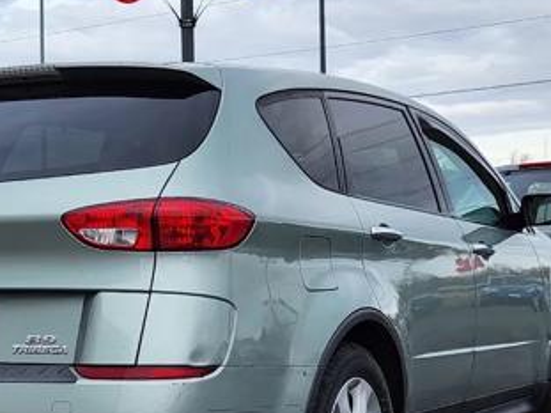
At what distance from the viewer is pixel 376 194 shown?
5260 mm

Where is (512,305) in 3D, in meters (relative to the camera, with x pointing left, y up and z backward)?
(-1.08, -0.46, -6.37)

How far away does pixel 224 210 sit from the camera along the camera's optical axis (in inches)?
165

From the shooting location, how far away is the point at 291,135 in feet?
15.7

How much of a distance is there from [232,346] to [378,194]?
4.41ft

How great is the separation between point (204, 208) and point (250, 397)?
1.95ft

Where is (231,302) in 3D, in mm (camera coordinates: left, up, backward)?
(133, -287, -4128)

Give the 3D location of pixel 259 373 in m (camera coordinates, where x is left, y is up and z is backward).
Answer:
(0.05, -0.51, -4.20)

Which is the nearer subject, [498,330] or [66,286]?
[66,286]

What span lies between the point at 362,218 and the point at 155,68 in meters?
0.96

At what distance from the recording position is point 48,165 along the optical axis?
4.35 meters

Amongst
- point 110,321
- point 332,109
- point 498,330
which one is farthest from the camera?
point 498,330

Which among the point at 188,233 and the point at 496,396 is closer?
the point at 188,233

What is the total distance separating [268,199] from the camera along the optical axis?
4377 millimetres

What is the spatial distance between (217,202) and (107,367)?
600 mm

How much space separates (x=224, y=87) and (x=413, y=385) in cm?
145

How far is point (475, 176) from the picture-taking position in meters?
6.46

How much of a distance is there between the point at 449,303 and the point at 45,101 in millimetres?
1935

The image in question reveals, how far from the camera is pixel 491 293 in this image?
6.13m

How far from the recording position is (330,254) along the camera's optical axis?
4.66 m

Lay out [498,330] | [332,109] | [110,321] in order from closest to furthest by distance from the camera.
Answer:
[110,321] → [332,109] → [498,330]

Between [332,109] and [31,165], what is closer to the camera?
[31,165]

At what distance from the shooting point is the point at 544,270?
271 inches
